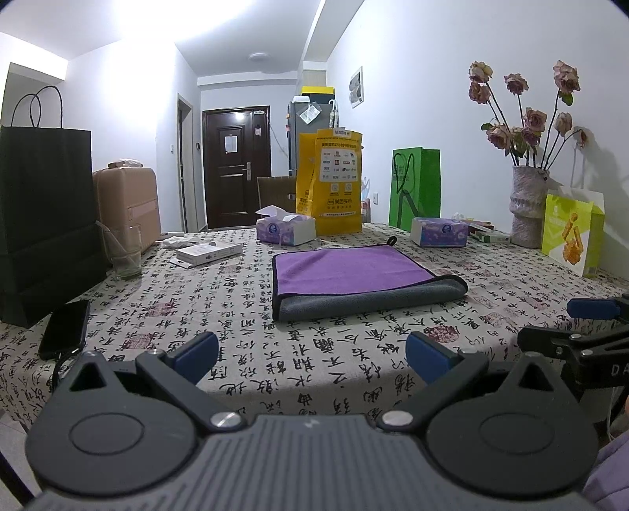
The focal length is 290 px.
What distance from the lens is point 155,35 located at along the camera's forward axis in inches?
85.35

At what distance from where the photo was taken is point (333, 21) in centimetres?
221.0

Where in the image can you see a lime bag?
(572, 232)

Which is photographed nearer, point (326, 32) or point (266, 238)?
point (266, 238)

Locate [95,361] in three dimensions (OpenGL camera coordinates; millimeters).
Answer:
(-69, -32, -70)

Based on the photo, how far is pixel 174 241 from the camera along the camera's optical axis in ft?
2.44

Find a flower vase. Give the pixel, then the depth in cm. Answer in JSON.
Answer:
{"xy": [527, 204], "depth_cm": 65.6}

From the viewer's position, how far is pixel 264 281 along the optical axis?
50.2cm

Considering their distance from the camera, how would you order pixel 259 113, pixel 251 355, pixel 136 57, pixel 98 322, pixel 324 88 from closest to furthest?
pixel 251 355 < pixel 98 322 < pixel 136 57 < pixel 324 88 < pixel 259 113

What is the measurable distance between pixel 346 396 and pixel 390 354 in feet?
0.22

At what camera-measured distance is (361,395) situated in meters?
0.26

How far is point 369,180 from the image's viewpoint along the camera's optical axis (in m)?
2.35

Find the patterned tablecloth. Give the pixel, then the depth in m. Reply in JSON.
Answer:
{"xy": [220, 299], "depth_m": 0.432}

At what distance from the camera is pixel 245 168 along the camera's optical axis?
15.180ft

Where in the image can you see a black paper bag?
[43, 220]

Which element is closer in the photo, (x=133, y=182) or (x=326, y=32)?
(x=133, y=182)

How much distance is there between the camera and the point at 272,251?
27.41 inches

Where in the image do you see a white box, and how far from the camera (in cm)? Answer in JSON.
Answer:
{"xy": [208, 252], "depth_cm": 61.2}

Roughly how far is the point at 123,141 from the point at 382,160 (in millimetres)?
2324

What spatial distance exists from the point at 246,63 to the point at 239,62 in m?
0.13

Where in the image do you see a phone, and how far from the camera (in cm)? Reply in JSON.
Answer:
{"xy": [65, 328], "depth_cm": 29.2}

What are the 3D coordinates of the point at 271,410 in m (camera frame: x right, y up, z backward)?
(-0.038, -0.136, -0.245)

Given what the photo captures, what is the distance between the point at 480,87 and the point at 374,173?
1619mm
